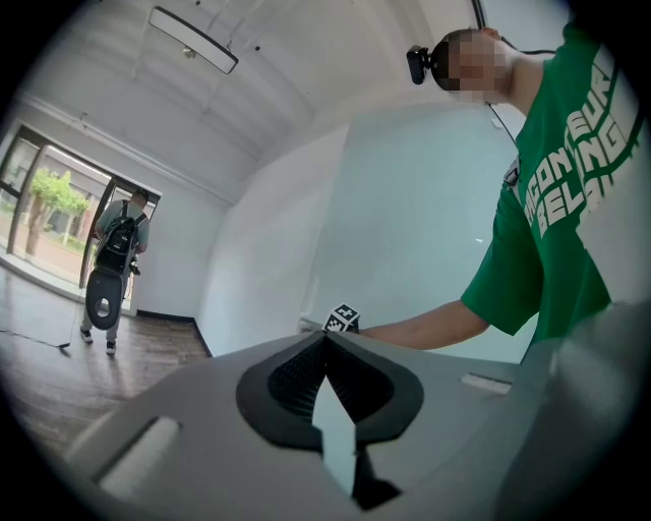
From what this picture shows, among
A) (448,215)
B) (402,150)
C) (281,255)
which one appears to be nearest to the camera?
(448,215)

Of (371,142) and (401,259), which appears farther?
(371,142)

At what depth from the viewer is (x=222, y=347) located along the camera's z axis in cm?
121.4

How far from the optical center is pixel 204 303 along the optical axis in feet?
5.798

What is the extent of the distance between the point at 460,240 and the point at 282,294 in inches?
38.87

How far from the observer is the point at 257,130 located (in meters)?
2.007

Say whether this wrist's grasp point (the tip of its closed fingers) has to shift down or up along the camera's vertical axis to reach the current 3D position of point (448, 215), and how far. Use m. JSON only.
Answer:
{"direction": "up", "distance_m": 0.229}

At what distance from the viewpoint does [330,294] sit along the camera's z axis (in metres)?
0.753

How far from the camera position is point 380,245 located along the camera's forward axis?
68.2 cm

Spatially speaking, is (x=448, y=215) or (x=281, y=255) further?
(x=281, y=255)

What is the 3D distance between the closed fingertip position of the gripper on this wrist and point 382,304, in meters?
0.565

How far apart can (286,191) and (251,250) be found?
0.637 meters

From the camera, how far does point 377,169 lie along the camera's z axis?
811 millimetres

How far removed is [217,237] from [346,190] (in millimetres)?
2279

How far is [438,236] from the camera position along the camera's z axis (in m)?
0.548

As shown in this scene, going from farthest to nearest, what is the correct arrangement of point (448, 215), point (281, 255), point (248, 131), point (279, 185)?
1. point (248, 131)
2. point (279, 185)
3. point (281, 255)
4. point (448, 215)

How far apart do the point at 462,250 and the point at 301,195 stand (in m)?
1.109

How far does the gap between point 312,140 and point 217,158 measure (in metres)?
1.684

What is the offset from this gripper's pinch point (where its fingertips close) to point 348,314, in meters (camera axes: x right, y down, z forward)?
(0.059, 0.119, 0.319)

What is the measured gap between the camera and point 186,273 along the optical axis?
183.3 cm

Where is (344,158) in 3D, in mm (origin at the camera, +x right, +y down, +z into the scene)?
(138, -724, 1013)

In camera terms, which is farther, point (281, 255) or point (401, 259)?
point (281, 255)

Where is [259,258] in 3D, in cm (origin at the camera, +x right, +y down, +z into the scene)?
(-55.1, 2.3, 122.7)

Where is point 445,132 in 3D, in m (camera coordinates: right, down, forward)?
(0.704, -0.730, 0.613)

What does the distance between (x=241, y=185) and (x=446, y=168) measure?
2744 mm

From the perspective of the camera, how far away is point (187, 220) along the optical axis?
5.932ft

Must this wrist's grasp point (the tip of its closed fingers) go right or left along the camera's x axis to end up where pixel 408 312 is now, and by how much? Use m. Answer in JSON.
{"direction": "right", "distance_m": 0.318}
